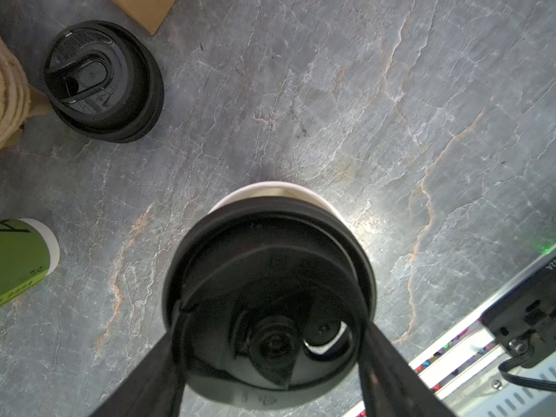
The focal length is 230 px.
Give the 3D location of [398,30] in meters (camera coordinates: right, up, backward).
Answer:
(0.102, 0.142, -0.203)

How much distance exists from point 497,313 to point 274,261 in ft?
0.954

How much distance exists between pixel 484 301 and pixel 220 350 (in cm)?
28.6

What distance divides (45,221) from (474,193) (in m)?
0.422

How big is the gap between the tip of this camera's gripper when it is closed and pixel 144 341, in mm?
230

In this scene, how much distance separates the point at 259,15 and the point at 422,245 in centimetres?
24.8

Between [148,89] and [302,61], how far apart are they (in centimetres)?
13.4

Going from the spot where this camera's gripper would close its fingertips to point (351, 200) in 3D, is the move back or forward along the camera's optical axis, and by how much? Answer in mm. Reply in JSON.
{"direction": "forward", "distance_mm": 134}

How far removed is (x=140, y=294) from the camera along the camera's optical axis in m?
0.243

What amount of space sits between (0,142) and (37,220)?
8.6 centimetres

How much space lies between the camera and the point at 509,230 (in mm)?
235

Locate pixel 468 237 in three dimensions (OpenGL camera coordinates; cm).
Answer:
(18.4, -2.6, -23.6)

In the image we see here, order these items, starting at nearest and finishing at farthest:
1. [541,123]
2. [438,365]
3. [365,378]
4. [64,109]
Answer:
[365,378]
[64,109]
[541,123]
[438,365]

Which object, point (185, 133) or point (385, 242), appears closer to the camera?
point (185, 133)

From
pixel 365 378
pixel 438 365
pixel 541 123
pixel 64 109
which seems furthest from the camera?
pixel 438 365

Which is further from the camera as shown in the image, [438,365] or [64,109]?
[438,365]

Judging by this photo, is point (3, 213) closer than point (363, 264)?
No

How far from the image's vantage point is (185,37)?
201mm

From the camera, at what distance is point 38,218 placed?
227 millimetres

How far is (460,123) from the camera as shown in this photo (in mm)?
217

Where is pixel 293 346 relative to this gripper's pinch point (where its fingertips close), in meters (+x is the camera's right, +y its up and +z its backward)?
(0.010, 0.005, 0.012)

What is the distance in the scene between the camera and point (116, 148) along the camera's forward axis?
8.53 inches

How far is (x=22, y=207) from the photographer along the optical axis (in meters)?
0.225

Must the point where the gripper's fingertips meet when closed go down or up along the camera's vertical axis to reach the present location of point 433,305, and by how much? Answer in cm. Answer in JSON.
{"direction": "down", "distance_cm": 4.3}

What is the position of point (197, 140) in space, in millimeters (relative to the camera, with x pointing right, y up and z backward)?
(-75, 60, -216)

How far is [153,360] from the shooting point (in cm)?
6.7

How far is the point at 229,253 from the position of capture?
0.075 metres
